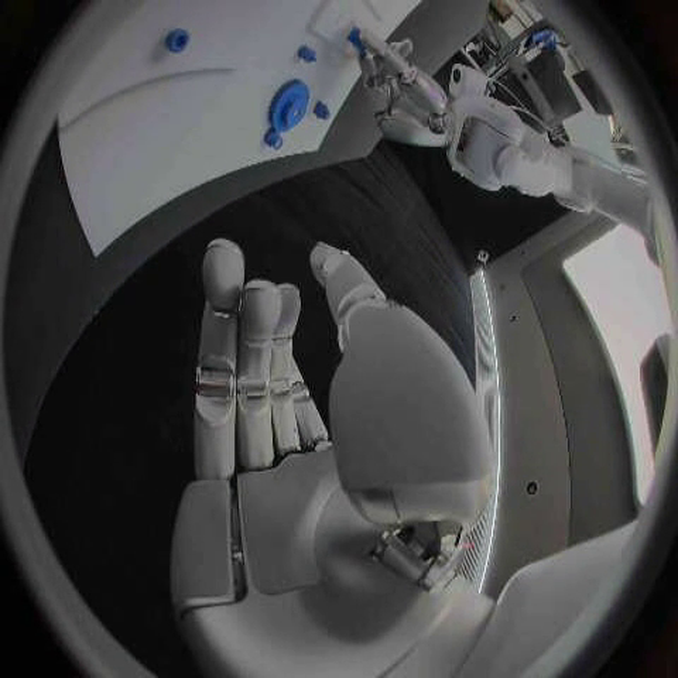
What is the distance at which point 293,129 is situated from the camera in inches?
8.64

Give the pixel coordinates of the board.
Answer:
[157, 127]

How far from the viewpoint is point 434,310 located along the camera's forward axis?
4.554 feet

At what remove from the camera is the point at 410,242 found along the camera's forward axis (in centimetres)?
146.9

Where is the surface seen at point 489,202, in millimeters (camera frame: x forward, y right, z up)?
(1807, 2125, 1486)

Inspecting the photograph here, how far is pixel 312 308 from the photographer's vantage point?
2.630 ft

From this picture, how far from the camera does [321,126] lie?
26.4cm

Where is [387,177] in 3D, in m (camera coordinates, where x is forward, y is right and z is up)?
(1.629, 0.554, 1.323)

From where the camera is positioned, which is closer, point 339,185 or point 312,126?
point 312,126

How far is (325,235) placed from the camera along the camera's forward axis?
0.964 metres

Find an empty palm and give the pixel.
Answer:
[283, 468]

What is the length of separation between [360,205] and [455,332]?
3.936 feet

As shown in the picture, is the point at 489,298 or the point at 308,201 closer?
the point at 308,201

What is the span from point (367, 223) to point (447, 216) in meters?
1.840

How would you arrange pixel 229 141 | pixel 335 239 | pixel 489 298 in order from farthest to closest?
1. pixel 489 298
2. pixel 335 239
3. pixel 229 141

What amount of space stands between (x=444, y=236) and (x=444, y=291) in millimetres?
948

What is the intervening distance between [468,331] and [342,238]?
62.45 inches

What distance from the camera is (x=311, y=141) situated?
0.283 metres

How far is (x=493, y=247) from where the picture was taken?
82.46 inches
